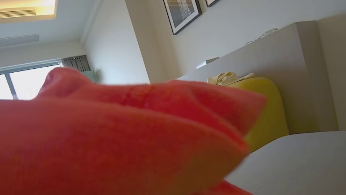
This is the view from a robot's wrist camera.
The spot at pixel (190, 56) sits 223cm from the camera.
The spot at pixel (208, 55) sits 205cm from the camera.
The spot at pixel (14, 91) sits 315cm from the camera.
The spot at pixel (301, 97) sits 119cm from the camera.
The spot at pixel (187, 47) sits 224cm from the camera.
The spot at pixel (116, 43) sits 281cm from the camera.
